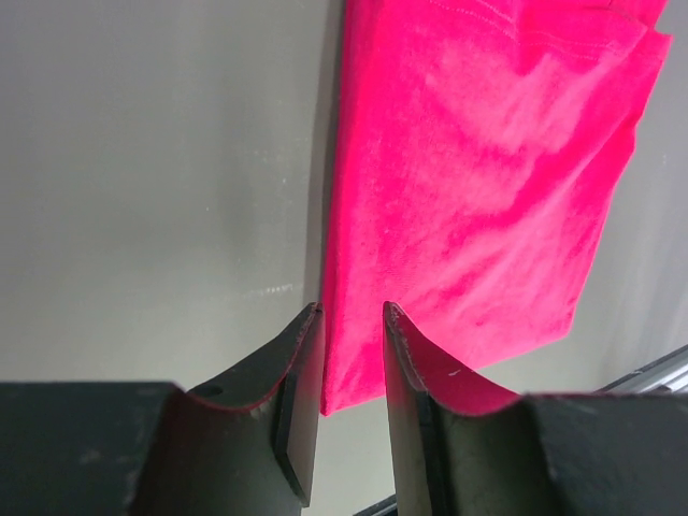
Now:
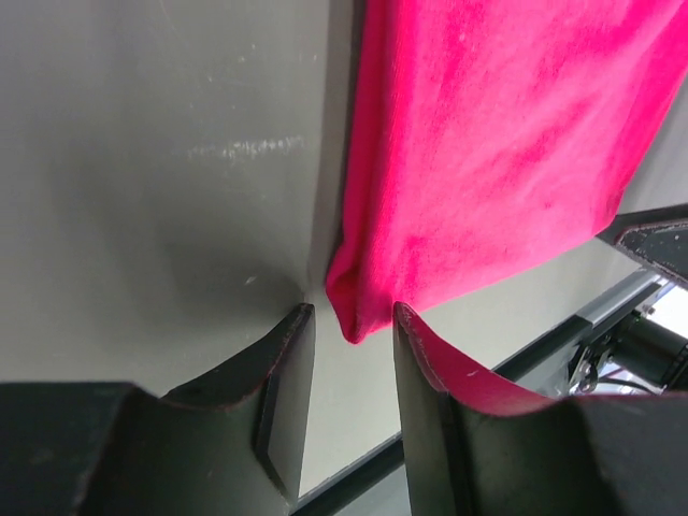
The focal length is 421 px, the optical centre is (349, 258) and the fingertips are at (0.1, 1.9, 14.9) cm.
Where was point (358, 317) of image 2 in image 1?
[328, 397]
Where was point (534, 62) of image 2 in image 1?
[444, 238]
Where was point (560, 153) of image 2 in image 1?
[481, 288]
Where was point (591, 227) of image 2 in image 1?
[535, 338]
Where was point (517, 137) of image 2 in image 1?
[441, 280]
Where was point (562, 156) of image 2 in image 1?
[486, 289]
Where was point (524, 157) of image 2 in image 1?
[449, 293]
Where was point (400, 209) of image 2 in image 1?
[353, 328]
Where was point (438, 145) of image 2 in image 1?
[380, 288]
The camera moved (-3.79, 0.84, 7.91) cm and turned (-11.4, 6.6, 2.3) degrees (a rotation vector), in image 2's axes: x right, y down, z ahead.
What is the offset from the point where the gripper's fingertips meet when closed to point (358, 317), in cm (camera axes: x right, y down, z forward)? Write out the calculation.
In image 1: (328, 397)
Lens distortion: small
Corrected for the turn = (328, 397) rotated by (11.4, -6.6, -2.3) degrees = (285, 311)
Parallax in x = 285 - 358 = -73 px
Pixels from centre = 285 - 349 = -64 px
Depth = (focal length · move right - pixels from centre · move ahead) / parallax = (421 · (-3.79) - (-64) · 7.91) / (-73) = (-1595.59 - (-506.24)) / (-73) = -1089.35 / (-73) = 14.9 cm
Right of the camera = (x - centre x) · depth / focal length = (358 - 349) · 14.9 / 421 = 0.3 cm
Down from the camera = (y - centre y) · depth / focal length = (317 - 258) · 14.9 / 421 = 2.1 cm
From the fingertips = (right, down, depth) - fingertips = (0.3, 2.1, 14.9) - (0.1, 1.9, 14.9) = (0.2, 0.2, 0.0) cm
Between the fingers? yes
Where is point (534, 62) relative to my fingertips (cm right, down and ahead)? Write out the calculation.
In image 1: (444, 238)
Lens distortion: small
Corrected for the turn = (444, 238) rotated by (11.4, -6.6, -2.3) degrees = (393, 150)
Parallax in x = 393 - 534 = -141 px
Pixels from centre = 393 - 349 = 44 px
Depth = (focal length · move right - pixels from centre · move ahead) / parallax = (421 · (-3.79) - 44 · 7.91) / (-141) = (-1595.59 - 348.04) / (-141) = -1943.63 / (-141) = 13.8 cm
Right of the camera = (x - centre x) · depth / focal length = (534 - 349) · 13.8 / 421 = 6.1 cm
Down from the camera = (y - centre y) · depth / focal length = (62 - 258) · 13.8 / 421 = -6.4 cm
From the fingertips = (right, down, depth) - fingertips = (6.1, -6.4, 13.8) - (0.1, 1.9, 14.9) = (6.0, -8.3, -1.1) cm
Between the fingers? no
